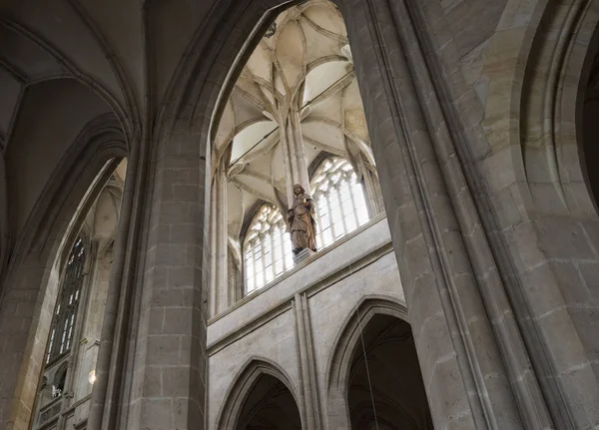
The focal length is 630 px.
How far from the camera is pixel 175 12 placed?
8.70 meters

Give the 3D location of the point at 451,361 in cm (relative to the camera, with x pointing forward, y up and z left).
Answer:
(332, -77, -80)

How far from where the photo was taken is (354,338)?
31.1 feet

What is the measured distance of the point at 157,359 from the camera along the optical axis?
545 centimetres

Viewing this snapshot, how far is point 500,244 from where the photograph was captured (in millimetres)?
3590

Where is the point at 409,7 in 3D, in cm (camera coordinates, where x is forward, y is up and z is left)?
(533, 175, -93)

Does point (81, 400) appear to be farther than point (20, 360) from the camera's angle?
Yes

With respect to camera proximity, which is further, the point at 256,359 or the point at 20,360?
the point at 256,359

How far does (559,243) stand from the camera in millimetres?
3402

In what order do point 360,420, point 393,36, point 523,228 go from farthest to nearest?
point 360,420
point 393,36
point 523,228

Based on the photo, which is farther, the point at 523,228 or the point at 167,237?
the point at 167,237

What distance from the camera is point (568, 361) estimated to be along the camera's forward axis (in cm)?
297

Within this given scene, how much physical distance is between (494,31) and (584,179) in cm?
130

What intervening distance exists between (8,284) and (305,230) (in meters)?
5.17

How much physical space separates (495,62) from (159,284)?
11.9 feet

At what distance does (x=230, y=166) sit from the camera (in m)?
16.5

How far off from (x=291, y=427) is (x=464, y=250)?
1022 cm

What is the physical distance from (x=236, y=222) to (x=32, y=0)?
31.3ft

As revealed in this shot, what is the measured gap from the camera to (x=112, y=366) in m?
5.57

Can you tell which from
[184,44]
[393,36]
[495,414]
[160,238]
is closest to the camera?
[495,414]

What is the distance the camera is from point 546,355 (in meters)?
3.08

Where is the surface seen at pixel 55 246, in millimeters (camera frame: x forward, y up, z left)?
(10234, -517, 3951)

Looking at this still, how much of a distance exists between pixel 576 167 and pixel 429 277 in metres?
1.09
